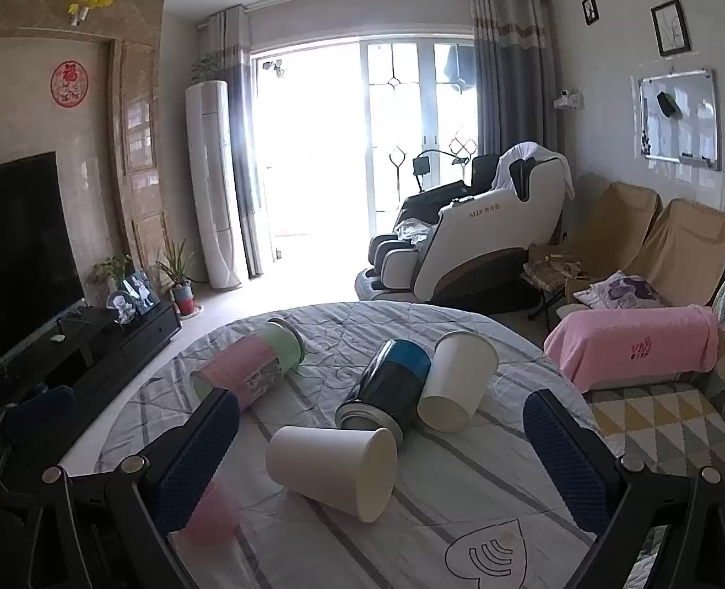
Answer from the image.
Okay, pixel (553, 377) versus the pink towel at (633, 351): which one's closer to the camera?
(A) pixel (553, 377)
(B) the pink towel at (633, 351)
A
The massage chair at (485, 238) — depth?
(A) 0.67 m
(B) 1.73 m
(C) 2.77 m
(D) 1.08 m
B
Estimate depth: pixel (291, 39).
(A) 1.58 m
(B) 1.11 m
(C) 2.25 m
(D) 0.78 m
C
